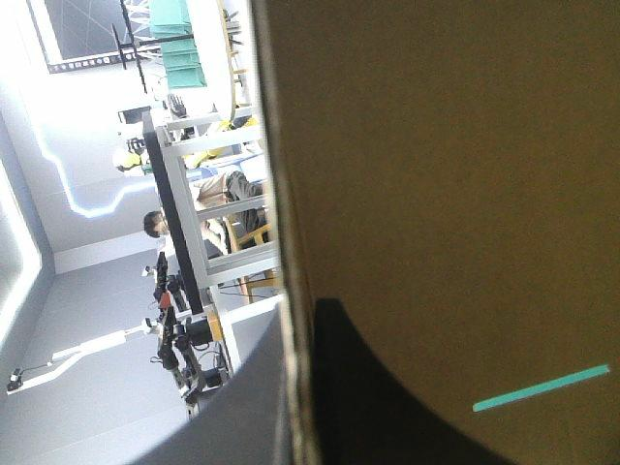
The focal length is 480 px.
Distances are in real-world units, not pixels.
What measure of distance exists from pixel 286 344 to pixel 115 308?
4.690 m

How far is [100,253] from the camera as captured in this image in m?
5.051

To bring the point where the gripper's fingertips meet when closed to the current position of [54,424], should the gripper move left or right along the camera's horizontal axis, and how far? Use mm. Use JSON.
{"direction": "left", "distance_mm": 1625}

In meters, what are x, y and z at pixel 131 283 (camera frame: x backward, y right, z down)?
(-4.673, -1.696, 0.727)

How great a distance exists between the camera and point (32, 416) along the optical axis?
3214 millimetres

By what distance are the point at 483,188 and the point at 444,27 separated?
0.174 ft

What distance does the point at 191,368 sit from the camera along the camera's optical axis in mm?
2575

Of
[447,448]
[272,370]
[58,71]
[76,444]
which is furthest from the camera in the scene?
[58,71]

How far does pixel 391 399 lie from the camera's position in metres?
0.074

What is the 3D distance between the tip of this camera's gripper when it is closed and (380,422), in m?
0.053

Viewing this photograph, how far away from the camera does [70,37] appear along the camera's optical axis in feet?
13.927

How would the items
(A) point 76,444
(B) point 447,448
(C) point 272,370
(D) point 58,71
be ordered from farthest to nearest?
(D) point 58,71 > (A) point 76,444 > (C) point 272,370 > (B) point 447,448

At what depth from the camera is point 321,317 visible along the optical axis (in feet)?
0.342

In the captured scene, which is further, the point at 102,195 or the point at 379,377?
the point at 102,195

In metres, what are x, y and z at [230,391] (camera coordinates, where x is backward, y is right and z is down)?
(-0.077, -0.012, 0.030)

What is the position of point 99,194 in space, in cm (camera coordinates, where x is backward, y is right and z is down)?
(-490.1, -210.1, -14.6)

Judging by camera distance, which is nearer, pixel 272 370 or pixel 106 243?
pixel 272 370

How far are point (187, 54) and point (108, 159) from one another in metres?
2.575

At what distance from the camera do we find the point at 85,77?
14.741 ft

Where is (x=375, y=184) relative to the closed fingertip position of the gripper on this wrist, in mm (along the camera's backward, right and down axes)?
(-34, 21, -39)

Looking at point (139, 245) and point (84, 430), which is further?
point (139, 245)

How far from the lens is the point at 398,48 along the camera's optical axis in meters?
0.149

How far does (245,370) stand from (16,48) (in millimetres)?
5172

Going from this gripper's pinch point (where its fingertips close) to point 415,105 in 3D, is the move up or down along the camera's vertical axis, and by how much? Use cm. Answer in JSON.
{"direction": "up", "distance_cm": 6.4}

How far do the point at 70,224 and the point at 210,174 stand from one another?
9.254ft

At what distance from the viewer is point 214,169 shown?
290.5cm

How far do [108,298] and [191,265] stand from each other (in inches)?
114.11
